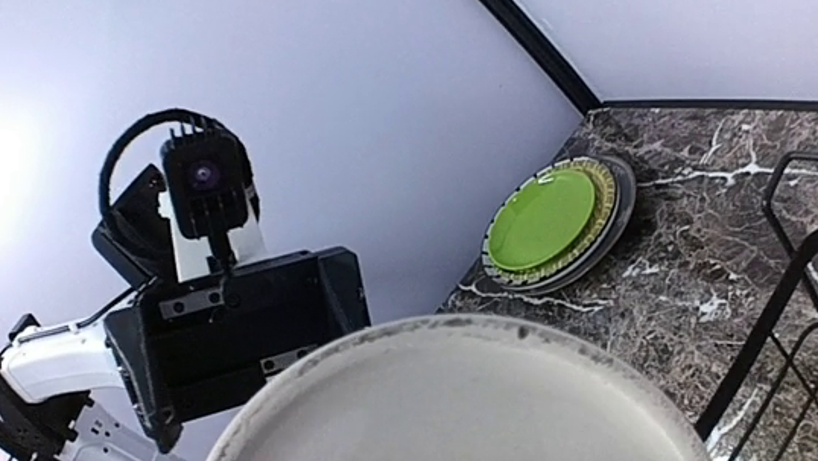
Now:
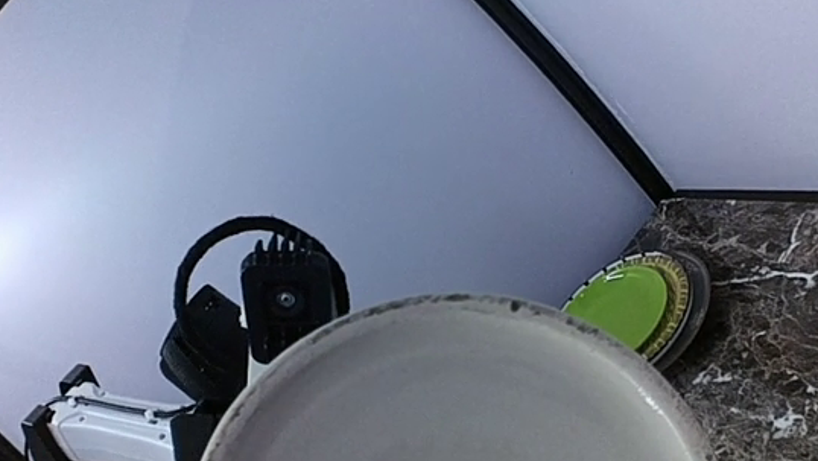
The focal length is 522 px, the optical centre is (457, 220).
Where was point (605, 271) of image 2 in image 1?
[536, 177]
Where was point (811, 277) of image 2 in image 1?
[731, 176]
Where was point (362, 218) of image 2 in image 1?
[300, 137]
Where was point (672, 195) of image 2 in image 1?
[599, 106]
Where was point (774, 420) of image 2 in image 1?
[700, 305]
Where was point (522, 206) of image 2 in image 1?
[453, 119]
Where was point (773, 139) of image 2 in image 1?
[693, 49]
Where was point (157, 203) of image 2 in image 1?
[101, 139]
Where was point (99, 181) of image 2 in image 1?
[43, 125]
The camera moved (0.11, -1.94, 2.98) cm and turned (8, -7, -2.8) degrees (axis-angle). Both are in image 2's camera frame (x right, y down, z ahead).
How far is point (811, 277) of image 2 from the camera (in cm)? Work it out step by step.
Match in image 1: (731, 176)
Lens distortion: too large to triangulate
Estimated depth ~ 42.1 cm
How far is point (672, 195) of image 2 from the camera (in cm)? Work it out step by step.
Match in image 1: (599, 106)
Lens distortion: too large to triangulate
Estimated depth ~ 77.6 cm
